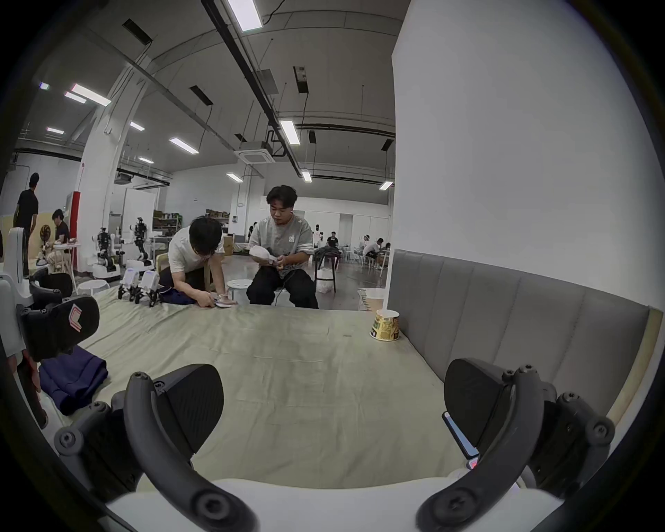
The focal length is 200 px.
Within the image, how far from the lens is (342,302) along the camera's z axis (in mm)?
2942

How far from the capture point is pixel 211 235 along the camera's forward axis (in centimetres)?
95.3

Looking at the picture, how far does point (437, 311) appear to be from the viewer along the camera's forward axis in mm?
581

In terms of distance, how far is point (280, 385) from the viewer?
1.501 ft

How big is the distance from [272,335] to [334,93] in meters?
6.119

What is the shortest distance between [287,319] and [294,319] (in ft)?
0.105

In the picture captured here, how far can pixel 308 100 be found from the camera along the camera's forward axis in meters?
4.349

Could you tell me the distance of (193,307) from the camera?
34.02 inches

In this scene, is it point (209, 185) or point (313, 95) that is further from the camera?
point (209, 185)

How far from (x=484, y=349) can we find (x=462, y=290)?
0.587 ft

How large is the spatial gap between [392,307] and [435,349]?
0.447 meters

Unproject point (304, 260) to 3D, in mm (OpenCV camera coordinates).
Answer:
(-211, -44, 1482)

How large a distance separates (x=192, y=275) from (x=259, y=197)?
23.600 feet

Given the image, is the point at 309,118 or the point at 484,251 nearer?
the point at 484,251

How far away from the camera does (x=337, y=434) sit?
0.319 meters

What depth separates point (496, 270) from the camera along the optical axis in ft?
1.177

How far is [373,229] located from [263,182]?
16.242 feet

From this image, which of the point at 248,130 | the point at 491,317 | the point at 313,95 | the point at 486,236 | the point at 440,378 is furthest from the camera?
the point at 248,130

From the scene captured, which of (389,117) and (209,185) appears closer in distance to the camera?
(389,117)

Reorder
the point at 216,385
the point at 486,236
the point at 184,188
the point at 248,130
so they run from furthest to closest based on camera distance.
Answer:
the point at 184,188, the point at 248,130, the point at 486,236, the point at 216,385

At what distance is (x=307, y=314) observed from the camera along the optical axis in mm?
1003

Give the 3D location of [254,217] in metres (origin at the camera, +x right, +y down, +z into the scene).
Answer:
(-3.181, -1.992, 7.443)

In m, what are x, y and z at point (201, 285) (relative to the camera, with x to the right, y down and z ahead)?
(-0.962, 0.138, 1.243)
